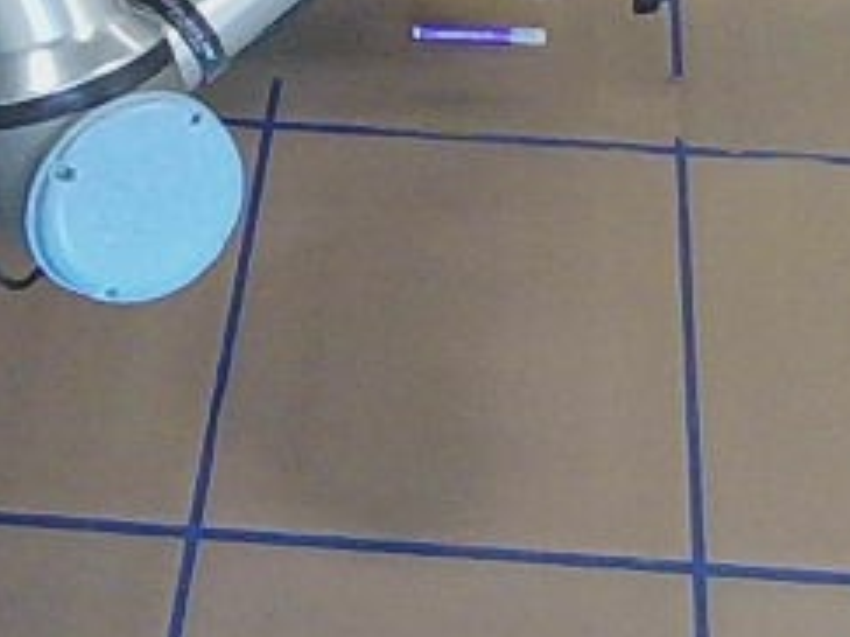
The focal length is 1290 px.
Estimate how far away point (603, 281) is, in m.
1.15
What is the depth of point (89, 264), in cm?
66.6
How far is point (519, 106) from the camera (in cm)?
126.8
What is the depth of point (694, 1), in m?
1.35
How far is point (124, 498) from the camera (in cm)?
103.7
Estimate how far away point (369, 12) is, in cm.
134.5
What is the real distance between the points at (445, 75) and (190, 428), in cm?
43.5
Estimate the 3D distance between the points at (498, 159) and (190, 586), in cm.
47.5
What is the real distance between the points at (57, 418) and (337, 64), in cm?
44.0
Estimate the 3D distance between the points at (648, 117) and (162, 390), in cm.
52.7
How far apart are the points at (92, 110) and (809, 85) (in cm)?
83.6
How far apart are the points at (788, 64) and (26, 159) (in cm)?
85.5
